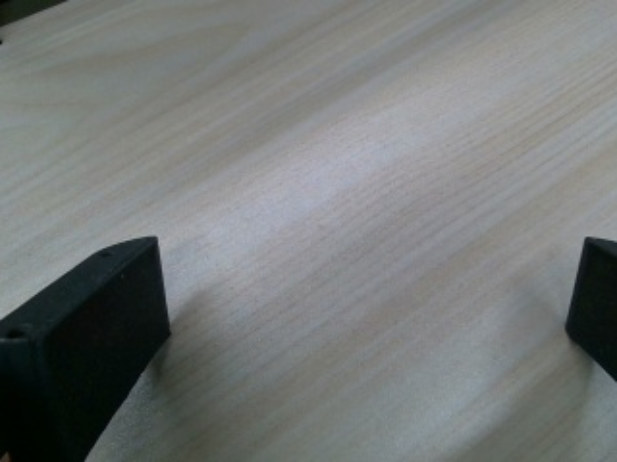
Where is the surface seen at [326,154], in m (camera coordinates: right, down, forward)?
(0.007, -0.027, 0.146)

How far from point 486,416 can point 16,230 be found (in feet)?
0.497

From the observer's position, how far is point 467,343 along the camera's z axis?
11.5 cm

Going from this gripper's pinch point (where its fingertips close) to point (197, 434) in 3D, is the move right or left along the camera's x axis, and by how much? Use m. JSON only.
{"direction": "left", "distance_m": 0.044}

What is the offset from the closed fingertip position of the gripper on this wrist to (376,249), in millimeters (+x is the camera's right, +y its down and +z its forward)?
(6, -2, 16)

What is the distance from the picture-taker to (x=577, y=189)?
0.135 meters

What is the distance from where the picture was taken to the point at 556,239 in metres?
0.128

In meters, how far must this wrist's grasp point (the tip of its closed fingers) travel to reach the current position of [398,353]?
0.028

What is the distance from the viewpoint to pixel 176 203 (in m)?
0.141

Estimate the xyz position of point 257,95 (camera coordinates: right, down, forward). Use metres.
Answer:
(-0.019, -0.052, 0.160)

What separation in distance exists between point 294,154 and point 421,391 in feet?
0.282

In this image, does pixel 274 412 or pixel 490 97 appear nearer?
pixel 274 412

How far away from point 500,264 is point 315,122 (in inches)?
3.15

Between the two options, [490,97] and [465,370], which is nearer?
[465,370]

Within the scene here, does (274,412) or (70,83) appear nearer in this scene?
(274,412)

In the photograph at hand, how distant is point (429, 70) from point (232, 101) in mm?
78

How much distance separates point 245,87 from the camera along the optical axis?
162 mm

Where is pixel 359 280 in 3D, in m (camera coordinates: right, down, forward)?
(0.015, 0.015, 0.125)

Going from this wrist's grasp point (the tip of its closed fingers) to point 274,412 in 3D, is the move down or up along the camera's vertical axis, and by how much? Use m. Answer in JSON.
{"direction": "down", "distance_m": 0.041}

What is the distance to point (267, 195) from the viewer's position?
0.139m

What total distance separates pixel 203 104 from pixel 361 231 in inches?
3.08

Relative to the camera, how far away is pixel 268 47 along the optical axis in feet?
0.564

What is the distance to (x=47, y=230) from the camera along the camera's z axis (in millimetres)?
138

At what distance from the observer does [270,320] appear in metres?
0.122
